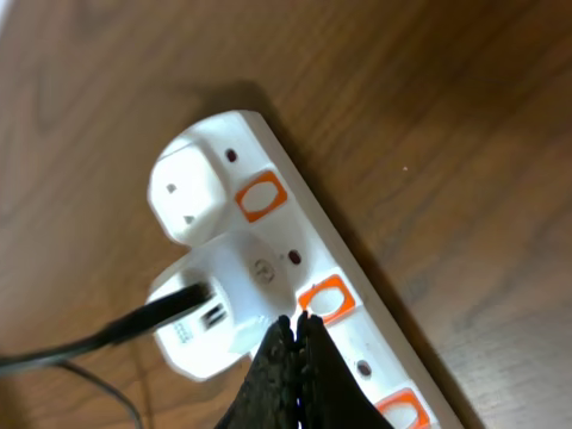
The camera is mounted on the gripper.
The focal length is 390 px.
Depth estimate for point (346, 396), please. Answer in cm. Number only.
6.2
Less than 10 cm between the lens and point (427, 163)?
no
I'm trying to figure out if point (117, 82) or point (474, 191) is closer to the camera. Which?
point (474, 191)
Check whether point (374, 216) lies at a greater depth than point (31, 305).
no
Depth to point (50, 36), please. Answer in cm. Number only.
27.8
